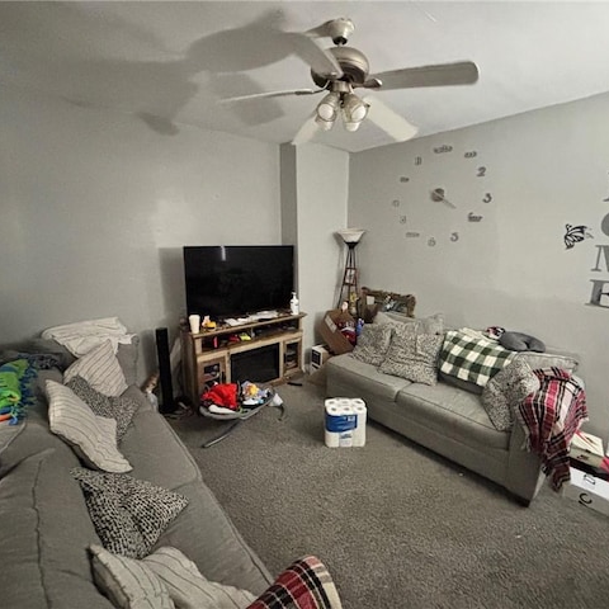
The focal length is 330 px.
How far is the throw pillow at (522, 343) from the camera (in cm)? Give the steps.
Opposite edges: (498, 339), (545, 347)
Actual span ≈ 35.0 cm
Span in pixels = √((545 − 498)² + (347 − 339)²) = 48 px
Depth = focal length × actual span ÷ span in pixels = 330 × 35.0 ÷ 48 = 240.6 cm
